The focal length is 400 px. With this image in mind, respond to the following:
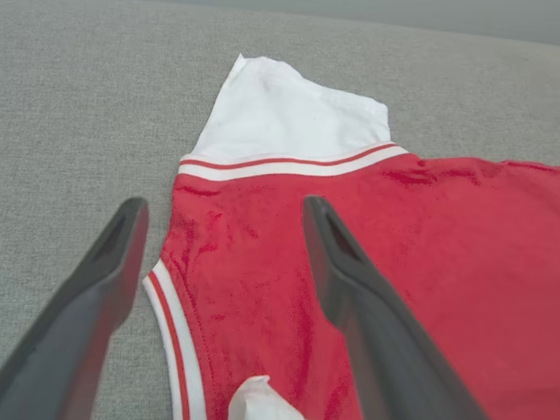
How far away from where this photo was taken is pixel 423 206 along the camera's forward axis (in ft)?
0.94

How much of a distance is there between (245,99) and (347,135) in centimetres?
8.1

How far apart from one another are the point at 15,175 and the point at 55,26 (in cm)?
17.0

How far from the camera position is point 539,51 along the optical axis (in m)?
0.51

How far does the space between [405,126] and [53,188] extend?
0.884ft

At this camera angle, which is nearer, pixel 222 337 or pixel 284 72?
pixel 222 337

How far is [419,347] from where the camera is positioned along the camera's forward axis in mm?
69

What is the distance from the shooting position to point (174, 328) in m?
0.20

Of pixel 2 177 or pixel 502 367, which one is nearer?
pixel 2 177

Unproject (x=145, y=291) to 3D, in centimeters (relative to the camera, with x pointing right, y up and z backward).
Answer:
(-7.3, -4.4, -20.6)

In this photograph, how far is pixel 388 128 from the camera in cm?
32.6

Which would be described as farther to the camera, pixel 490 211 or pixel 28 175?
pixel 490 211

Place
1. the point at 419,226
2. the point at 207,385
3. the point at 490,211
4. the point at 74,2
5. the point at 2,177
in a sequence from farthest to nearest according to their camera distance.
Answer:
1. the point at 74,2
2. the point at 490,211
3. the point at 419,226
4. the point at 2,177
5. the point at 207,385

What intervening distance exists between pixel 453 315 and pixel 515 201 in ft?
0.38

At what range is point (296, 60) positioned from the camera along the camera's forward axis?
0.35 metres

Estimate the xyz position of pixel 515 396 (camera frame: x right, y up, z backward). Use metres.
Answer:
(0.128, -0.103, -0.243)

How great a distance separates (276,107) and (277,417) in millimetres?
211

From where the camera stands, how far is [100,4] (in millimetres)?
342

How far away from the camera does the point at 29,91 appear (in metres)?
0.26

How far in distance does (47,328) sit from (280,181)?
209 millimetres

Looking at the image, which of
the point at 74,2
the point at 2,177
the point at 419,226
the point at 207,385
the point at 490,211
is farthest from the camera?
the point at 74,2

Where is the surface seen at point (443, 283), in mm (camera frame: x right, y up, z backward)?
(98, -44, -263)

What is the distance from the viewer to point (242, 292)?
222mm
